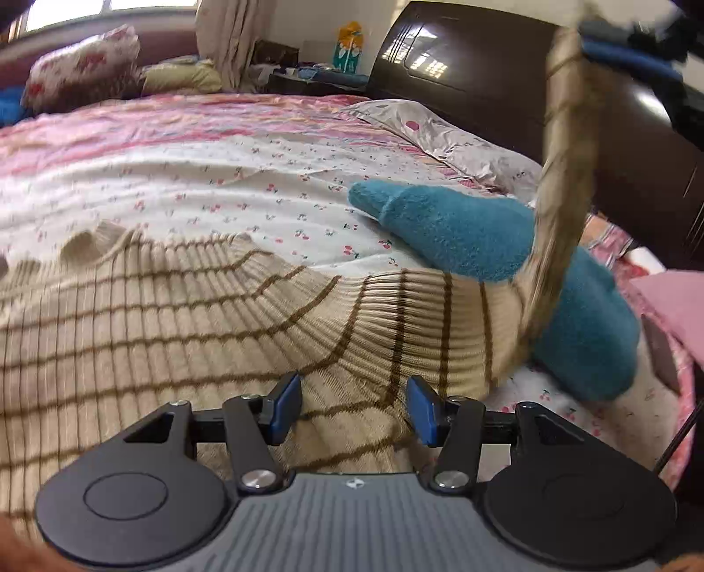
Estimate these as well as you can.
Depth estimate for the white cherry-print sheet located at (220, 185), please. 34.6 centimeters
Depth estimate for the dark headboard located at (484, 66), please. 88.7 centimeters
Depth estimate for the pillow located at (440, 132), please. 81.4 centimeters
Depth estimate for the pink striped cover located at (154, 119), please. 50.8 centimeters
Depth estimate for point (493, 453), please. 17.2 centimeters
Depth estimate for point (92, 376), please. 12.3 centimeters
